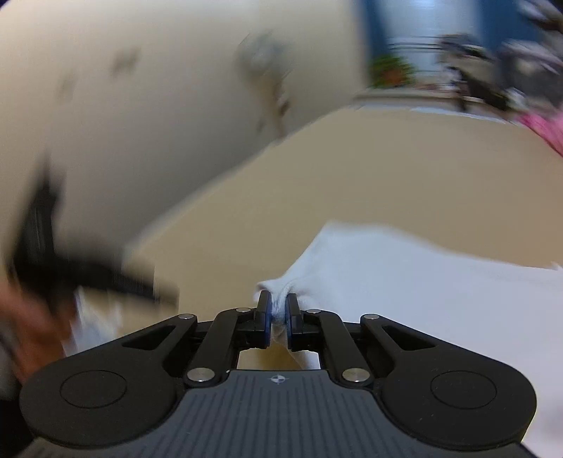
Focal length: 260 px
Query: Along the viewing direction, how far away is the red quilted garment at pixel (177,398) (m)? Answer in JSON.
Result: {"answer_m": null}
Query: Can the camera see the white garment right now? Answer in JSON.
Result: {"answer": true}
